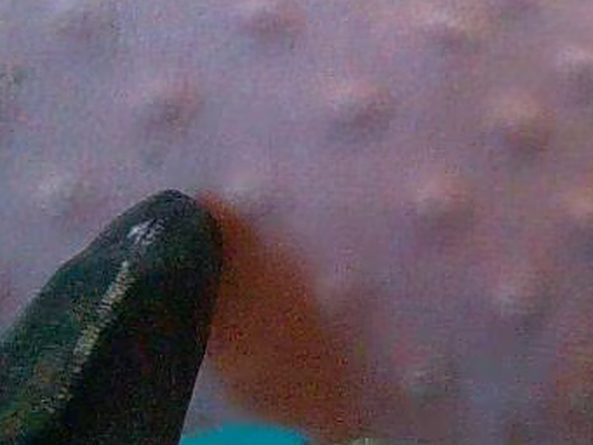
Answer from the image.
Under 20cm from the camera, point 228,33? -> Yep
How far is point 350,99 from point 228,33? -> 2.2cm
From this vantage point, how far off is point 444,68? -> 10.6cm
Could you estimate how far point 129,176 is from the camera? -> 10.7cm
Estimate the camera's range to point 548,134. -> 10.5cm
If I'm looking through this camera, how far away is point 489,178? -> 10.2cm
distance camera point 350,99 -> 10.5cm
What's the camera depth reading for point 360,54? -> 10.7cm
